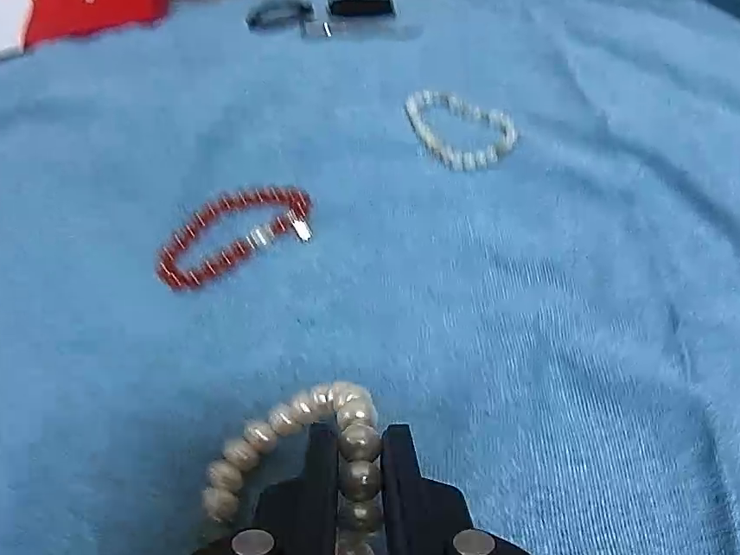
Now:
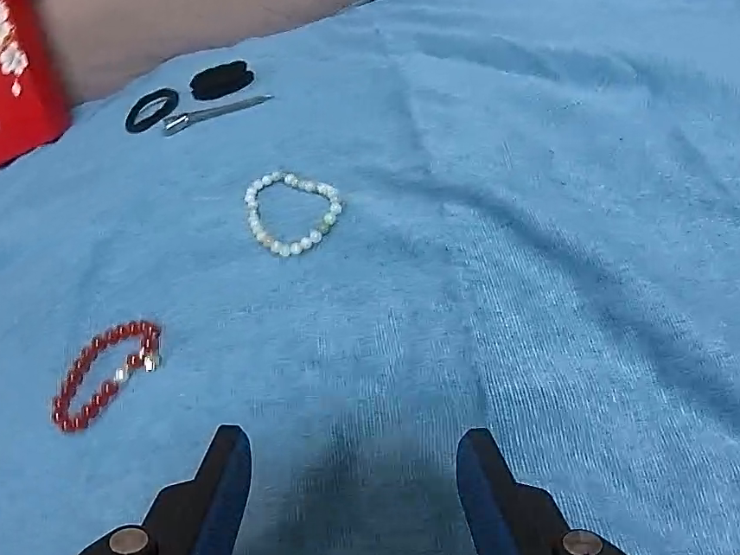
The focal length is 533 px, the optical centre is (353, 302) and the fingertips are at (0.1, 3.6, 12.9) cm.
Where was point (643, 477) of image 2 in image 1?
out of view
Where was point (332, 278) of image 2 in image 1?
[508, 195]
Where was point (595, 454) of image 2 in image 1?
out of view
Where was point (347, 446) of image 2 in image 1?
[541, 344]
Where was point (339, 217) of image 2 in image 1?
[516, 143]
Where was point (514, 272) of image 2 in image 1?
[686, 227]
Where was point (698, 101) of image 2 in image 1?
out of view
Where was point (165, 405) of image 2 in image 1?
[316, 277]
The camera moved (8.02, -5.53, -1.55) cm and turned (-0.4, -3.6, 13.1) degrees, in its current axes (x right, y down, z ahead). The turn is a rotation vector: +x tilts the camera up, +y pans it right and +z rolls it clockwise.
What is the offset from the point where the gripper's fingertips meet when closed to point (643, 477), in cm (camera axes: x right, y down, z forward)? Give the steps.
In image 1: out of view, so can't triangulate
Estimated depth ≈ 14.4 cm
Right of the camera ≈ 9.2 cm
Down from the camera ≈ 5.5 cm
From the fingertips = (right, down, depth) − fingertips = (9.2, 5.5, 14.4) − (0.1, 3.6, 12.9) = (9.1, 1.9, 1.5) cm
Between the fingers? no
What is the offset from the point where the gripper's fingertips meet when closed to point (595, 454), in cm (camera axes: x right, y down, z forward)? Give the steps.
In image 1: out of view, so can't triangulate
Estimated depth ≈ 15.5 cm
Right of the camera ≈ 7.8 cm
Down from the camera ≈ 4.9 cm
From the fingertips = (right, down, depth) − fingertips = (7.8, 4.9, 15.5) − (0.1, 3.6, 12.9) = (7.7, 1.3, 2.6) cm
Between the fingers? no
